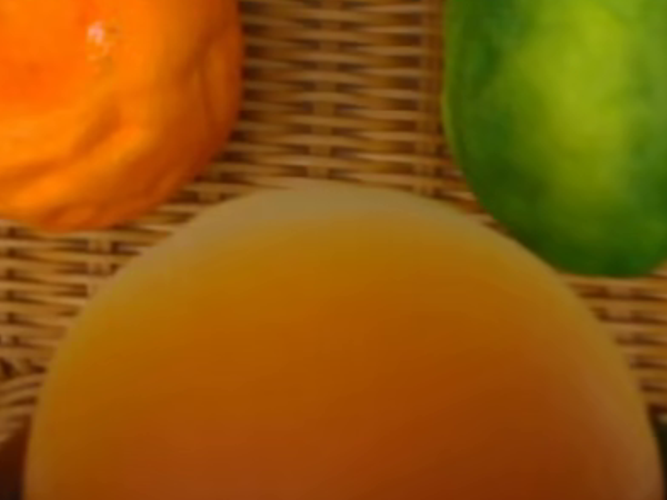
1. need distance the point at [339, 22] to the point at [558, 177]
I need it in centimetres. Round it.
7 centimeters
2. how far between the point at [351, 80] and the green citrus near [613, 58]
I need it in centimetres. Round it.
7 centimeters
3. Quick one: depth of the green citrus near [613, 58] (centimetres)? Round it.
19 centimeters
